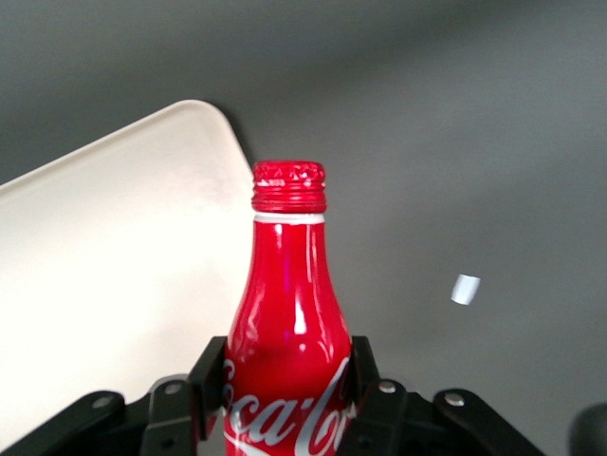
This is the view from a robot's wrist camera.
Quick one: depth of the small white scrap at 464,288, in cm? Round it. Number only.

36

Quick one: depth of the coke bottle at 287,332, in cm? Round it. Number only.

12

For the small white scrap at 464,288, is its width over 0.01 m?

Yes.

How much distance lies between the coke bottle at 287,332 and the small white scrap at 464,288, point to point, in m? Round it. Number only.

0.29

